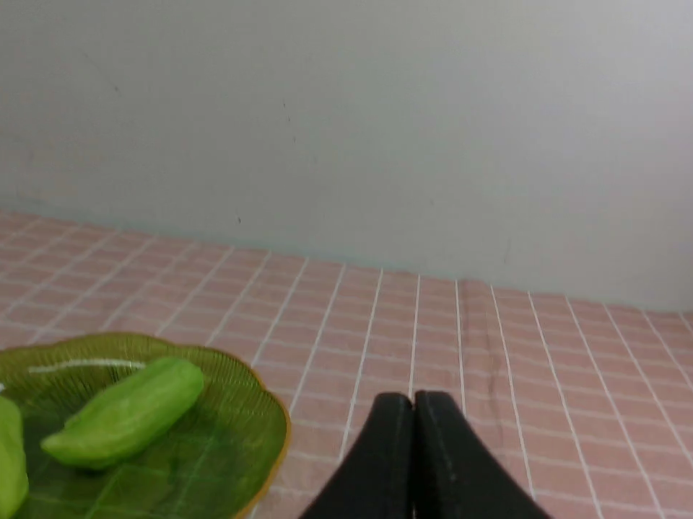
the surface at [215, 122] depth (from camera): 29 in
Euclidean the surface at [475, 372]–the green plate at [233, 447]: 10 in
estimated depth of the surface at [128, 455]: 17 in
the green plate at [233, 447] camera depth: 18 in
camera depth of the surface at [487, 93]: 27 in
